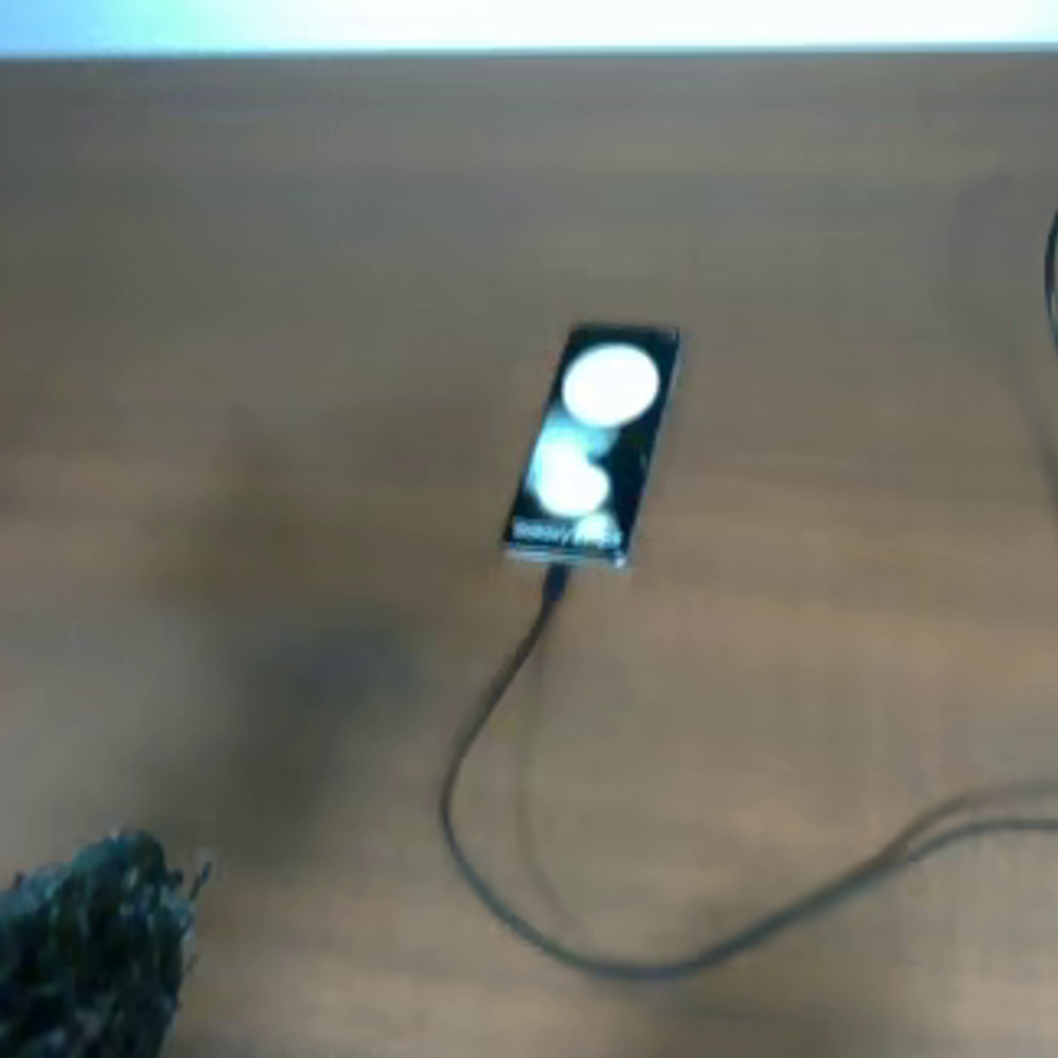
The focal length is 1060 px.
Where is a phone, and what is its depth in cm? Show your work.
Location: (609, 400)
Edges: (541, 429), (652, 458)
Apparent size = √((652 − 541)² + (458 − 429)²) = 115 px
True size ≈ 6.8 cm
Distance from the camera = focal length × true size / apparent size = 1060 × 6.8 / 115 = 62.7 cm
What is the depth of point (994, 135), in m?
0.712
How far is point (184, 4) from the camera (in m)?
0.867
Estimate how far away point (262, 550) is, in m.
0.593
